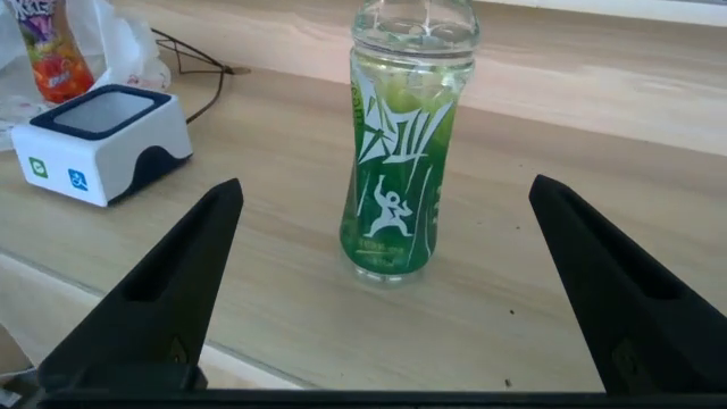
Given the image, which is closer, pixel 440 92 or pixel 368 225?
pixel 440 92

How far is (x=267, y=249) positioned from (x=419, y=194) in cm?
14.6

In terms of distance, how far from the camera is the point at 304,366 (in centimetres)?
22.8

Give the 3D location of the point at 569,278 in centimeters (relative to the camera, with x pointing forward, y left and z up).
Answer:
(10.1, -5.7, -2.1)

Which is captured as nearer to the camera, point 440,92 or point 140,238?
point 440,92

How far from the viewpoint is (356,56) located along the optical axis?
0.617 ft

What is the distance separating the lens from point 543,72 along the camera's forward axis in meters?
0.516

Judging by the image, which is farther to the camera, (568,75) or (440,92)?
(568,75)

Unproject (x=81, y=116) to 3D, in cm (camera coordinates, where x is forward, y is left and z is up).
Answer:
(34.2, 25.9, 7.8)

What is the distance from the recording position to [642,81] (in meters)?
0.477

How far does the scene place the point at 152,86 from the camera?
516 mm

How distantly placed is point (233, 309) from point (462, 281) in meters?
0.171

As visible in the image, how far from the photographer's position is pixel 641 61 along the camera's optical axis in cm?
46.8

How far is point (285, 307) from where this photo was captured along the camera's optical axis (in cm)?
26.2

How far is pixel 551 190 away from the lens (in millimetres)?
113

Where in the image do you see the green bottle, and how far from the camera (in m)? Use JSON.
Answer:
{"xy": [399, 148], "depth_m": 0.200}

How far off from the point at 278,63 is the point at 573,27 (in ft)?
1.577

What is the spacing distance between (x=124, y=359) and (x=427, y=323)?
0.218 m
